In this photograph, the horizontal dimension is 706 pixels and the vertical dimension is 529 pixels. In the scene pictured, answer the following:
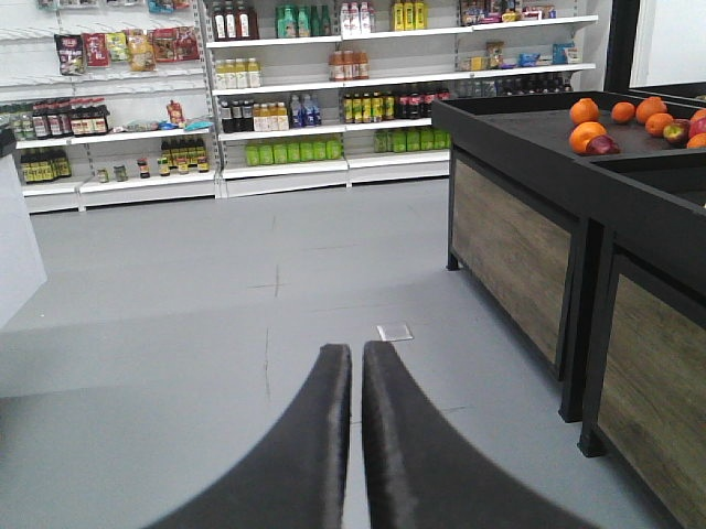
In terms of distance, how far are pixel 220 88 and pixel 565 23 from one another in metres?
2.556

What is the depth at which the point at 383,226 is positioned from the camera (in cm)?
318.9

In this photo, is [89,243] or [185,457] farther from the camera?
[89,243]

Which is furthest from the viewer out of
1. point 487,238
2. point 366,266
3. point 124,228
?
point 124,228

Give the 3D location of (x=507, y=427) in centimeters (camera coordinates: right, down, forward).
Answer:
(43.4, 50.4, 152.9)

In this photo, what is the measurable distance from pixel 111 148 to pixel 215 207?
0.998 m

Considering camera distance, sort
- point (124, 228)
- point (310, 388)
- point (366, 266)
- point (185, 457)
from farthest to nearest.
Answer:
point (124, 228) > point (366, 266) > point (185, 457) > point (310, 388)

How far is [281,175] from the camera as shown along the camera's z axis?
13.056 ft

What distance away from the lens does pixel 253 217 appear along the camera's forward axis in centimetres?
347.8

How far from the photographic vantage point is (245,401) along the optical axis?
1.708 meters

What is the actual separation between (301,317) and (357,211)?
56.08 inches

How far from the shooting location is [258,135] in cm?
391.2

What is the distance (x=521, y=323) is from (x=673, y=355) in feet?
2.454

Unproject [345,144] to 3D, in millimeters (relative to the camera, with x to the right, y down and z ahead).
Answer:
(-49, -794, 4268)

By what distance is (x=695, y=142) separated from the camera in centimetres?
142.2

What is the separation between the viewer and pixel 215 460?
1.478 metres

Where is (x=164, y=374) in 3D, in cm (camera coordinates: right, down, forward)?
(-64.0, 43.9, 188.1)

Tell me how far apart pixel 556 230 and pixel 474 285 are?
0.942 m

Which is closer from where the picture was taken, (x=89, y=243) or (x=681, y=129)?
(x=681, y=129)

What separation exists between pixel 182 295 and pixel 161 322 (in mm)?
241

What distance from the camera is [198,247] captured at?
3041mm

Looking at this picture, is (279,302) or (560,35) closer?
(279,302)

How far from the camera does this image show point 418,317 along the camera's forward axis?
7.036ft
